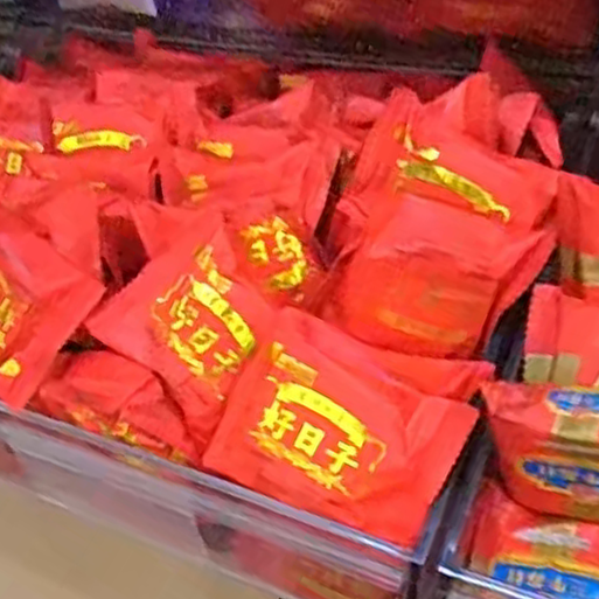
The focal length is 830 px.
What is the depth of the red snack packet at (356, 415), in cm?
29.0
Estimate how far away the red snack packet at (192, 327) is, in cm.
31.4
